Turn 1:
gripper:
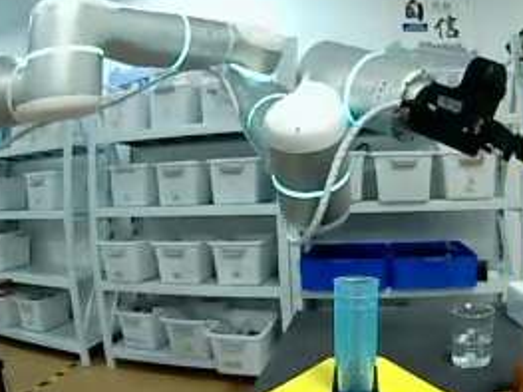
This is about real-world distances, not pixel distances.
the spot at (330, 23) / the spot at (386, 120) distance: 2.31 meters
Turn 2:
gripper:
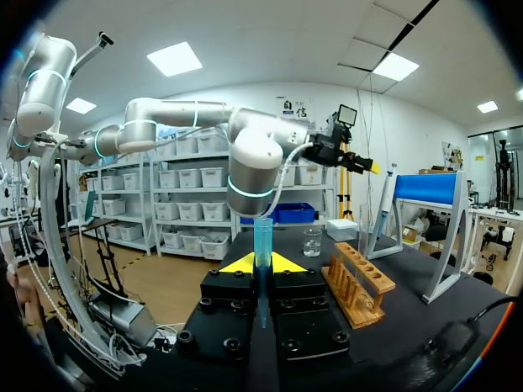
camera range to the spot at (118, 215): 2.27 meters
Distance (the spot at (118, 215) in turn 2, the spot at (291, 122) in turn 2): 3.16 meters
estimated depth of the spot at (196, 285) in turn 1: 2.17 meters
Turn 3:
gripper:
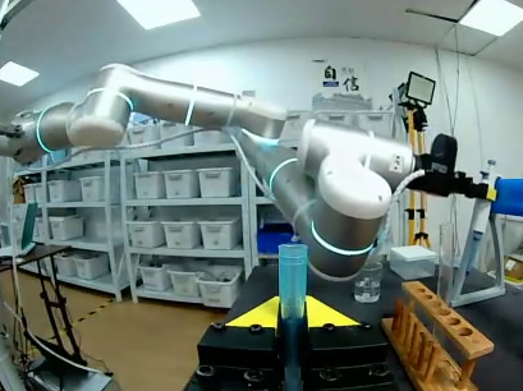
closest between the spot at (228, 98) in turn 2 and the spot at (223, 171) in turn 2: The spot at (223, 171) in turn 2
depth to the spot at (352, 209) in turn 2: 2.49 meters
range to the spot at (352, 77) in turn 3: 2.42 meters
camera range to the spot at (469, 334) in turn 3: 0.21 meters
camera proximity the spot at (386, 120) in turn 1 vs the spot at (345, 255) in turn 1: The spot at (386, 120) in turn 1
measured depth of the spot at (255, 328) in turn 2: 0.25 meters
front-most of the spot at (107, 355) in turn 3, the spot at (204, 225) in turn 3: The spot at (107, 355) in turn 3
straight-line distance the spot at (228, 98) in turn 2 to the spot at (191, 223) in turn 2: 1.96 meters
